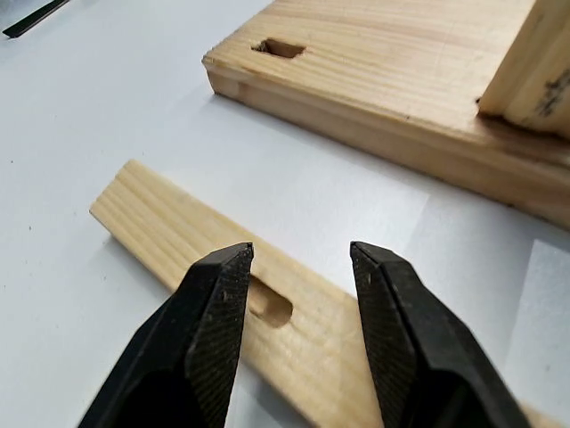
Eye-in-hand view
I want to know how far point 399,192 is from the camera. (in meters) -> Point 399,192 sits about 0.135 meters away.
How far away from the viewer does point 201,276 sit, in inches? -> Depth: 2.8 inches.
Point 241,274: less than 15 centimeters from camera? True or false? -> True.
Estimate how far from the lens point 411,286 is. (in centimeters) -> 6.5 centimeters from the camera.
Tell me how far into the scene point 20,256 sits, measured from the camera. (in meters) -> Its depth is about 0.163 meters.
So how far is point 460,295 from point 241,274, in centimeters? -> Roughly 8.4 centimeters.
